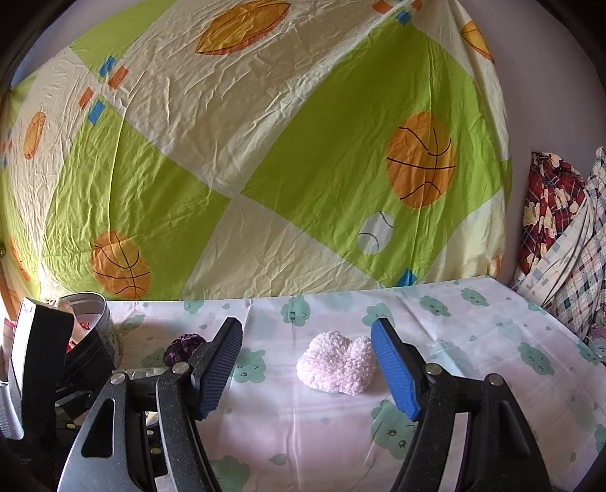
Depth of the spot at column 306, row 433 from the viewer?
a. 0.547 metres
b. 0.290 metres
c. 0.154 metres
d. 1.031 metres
c.

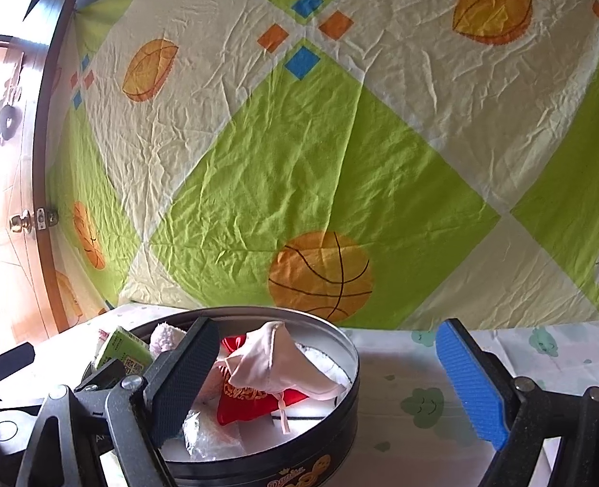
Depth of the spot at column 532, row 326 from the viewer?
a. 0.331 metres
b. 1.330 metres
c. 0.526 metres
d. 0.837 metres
a.

